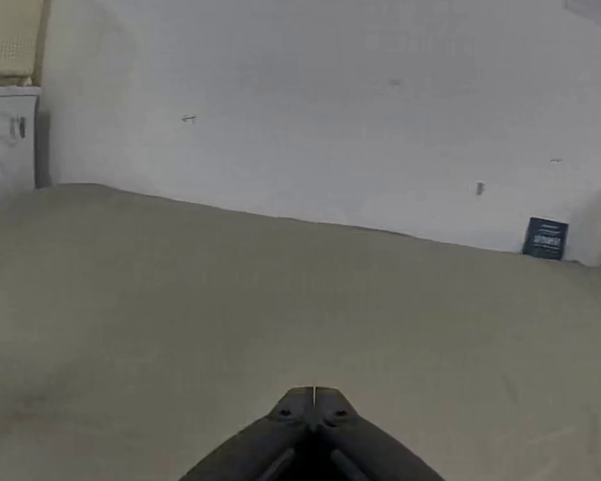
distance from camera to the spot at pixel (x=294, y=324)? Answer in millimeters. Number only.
511
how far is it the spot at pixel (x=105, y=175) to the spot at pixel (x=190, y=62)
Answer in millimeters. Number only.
511
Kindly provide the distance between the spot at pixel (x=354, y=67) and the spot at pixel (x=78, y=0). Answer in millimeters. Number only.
1086
